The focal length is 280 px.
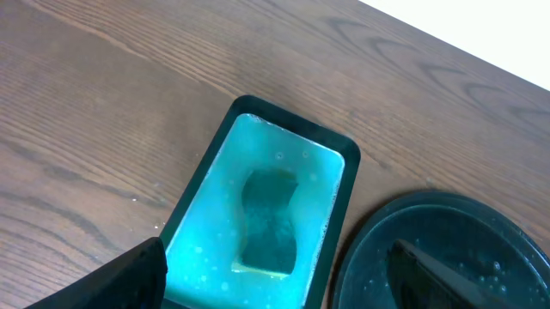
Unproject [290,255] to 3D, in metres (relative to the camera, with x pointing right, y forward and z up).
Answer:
(0.015, 0.318, -0.115)

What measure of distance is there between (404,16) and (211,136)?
0.468 metres

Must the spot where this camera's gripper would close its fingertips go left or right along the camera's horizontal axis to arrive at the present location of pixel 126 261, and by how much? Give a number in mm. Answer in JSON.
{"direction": "left", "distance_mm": 39}

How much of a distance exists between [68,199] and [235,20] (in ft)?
1.213

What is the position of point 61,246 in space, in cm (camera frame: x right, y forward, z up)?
(-23.6, 30.2, -10.1)

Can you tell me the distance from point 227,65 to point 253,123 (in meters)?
0.112

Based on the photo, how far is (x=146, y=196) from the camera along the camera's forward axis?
34.0 centimetres

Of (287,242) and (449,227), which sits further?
(449,227)

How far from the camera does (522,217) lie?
44.2 cm

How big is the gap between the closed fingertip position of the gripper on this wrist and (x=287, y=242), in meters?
0.240

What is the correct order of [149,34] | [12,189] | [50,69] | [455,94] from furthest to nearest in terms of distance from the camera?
[455,94] > [149,34] > [50,69] > [12,189]

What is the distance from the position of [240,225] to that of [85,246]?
0.172m

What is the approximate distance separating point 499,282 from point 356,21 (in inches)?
19.44

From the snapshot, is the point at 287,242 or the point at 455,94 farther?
the point at 455,94

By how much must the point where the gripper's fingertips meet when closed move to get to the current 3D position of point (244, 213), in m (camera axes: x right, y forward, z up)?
(-0.040, 0.255, -0.040)

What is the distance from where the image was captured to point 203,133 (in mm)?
386

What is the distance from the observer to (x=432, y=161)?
0.449 metres

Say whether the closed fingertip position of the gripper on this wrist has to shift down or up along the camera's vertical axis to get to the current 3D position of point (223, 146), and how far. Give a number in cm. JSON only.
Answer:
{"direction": "up", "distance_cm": 4.5}

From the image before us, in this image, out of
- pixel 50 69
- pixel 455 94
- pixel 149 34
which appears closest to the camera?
pixel 50 69

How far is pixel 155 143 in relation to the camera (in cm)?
36.7

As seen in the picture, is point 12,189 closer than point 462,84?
Yes

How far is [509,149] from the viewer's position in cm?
49.4

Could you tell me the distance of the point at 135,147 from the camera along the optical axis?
360 millimetres

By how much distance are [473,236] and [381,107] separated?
23.9cm

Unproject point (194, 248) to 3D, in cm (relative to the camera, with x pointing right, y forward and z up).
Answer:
(-9.6, 32.4, -10.9)

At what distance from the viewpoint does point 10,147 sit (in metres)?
0.329

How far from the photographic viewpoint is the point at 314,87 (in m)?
0.459
